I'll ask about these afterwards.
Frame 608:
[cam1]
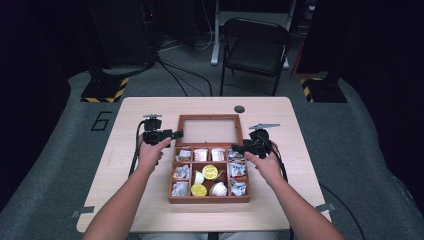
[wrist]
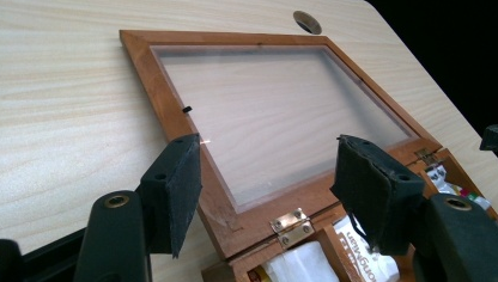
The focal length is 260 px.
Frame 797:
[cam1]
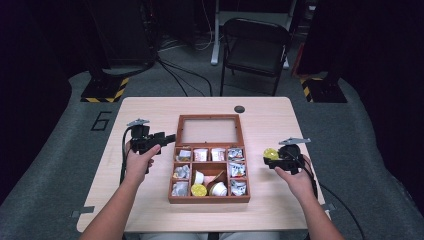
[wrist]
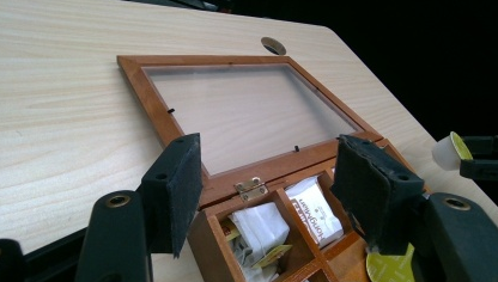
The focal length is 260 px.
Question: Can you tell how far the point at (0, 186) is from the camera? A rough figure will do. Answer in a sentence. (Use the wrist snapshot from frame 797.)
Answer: The distance between the lens and the point at (0, 186) is 17 cm.

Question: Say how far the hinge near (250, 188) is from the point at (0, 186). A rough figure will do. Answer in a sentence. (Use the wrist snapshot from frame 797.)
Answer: The estimated distance from the point at (0, 186) to the hinge near (250, 188) is 17 cm.

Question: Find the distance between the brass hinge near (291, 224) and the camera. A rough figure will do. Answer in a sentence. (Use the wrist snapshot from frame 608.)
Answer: The brass hinge near (291, 224) is at a depth of 15 cm.

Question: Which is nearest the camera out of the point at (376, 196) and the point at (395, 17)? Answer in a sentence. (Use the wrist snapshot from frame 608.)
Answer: When the point at (376, 196) and the point at (395, 17) are compared by distance to the camera, the closer is the point at (376, 196).

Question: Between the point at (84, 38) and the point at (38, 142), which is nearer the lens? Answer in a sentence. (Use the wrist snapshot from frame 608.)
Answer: Looking at the point at (38, 142) and the point at (84, 38), the camera sits closer to the point at (38, 142).

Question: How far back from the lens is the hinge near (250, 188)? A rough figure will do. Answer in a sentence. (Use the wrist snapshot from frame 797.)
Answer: The z-distance from the camera to the hinge near (250, 188) is 20 cm.

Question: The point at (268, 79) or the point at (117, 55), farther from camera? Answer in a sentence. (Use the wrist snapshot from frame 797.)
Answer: Comparing the point at (268, 79) with the point at (117, 55), the object at greater depth is the point at (268, 79).

